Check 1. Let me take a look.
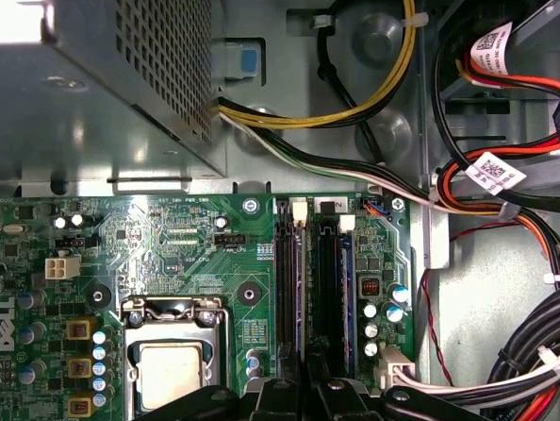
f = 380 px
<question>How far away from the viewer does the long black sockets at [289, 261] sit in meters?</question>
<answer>0.173</answer>
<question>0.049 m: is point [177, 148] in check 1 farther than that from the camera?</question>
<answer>Yes.</answer>
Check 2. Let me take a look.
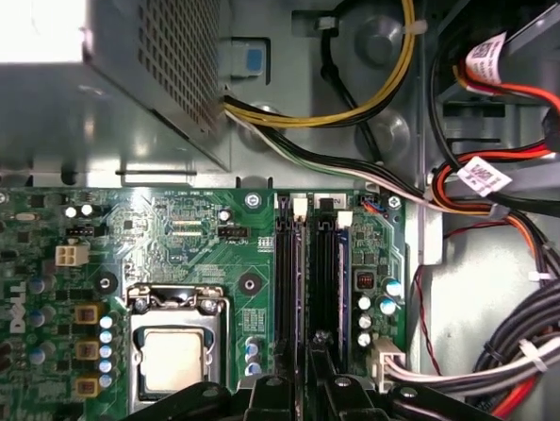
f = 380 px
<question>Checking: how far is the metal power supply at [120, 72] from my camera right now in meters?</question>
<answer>0.063</answer>
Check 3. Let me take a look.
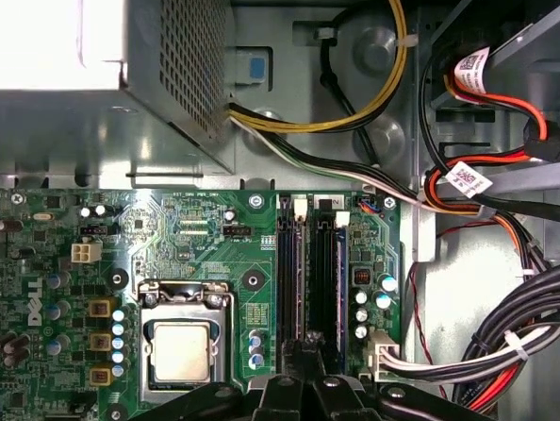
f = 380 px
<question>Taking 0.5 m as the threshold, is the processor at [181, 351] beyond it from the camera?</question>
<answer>No.</answer>
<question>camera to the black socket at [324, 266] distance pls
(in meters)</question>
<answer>0.188</answer>
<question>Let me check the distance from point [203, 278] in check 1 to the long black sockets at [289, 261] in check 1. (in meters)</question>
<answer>0.044</answer>
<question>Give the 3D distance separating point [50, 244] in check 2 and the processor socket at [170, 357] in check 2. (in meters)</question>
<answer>0.086</answer>
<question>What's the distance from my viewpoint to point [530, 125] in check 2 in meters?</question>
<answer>0.200</answer>
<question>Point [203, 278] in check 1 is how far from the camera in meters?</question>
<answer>0.184</answer>
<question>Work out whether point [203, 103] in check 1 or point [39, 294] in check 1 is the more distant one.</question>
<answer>point [39, 294] in check 1</answer>
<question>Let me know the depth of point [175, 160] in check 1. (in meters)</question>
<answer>0.138</answer>
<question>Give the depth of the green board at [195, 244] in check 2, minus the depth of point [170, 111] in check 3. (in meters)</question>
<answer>0.101</answer>
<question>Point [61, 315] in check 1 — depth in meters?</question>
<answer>0.183</answer>
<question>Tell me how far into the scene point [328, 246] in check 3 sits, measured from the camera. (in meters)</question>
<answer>0.188</answer>
